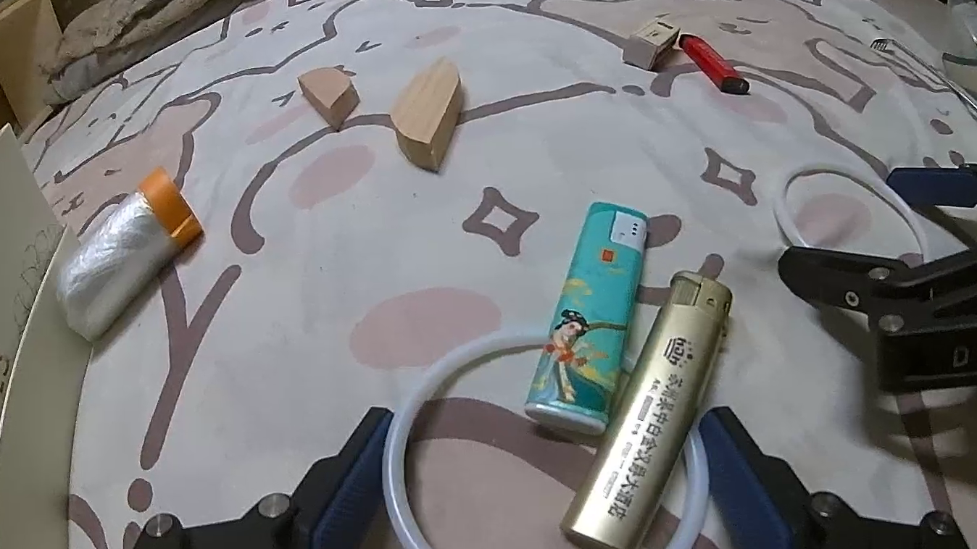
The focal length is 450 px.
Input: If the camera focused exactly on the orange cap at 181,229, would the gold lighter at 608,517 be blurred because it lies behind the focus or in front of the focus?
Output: in front of the focus
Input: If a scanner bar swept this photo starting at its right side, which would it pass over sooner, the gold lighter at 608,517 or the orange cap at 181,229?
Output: the gold lighter
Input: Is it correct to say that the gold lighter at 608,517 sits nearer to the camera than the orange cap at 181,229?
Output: yes
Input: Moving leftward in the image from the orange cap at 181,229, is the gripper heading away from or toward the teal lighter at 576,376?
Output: away from
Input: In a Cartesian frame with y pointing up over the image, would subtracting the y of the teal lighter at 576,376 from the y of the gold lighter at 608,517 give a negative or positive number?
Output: negative
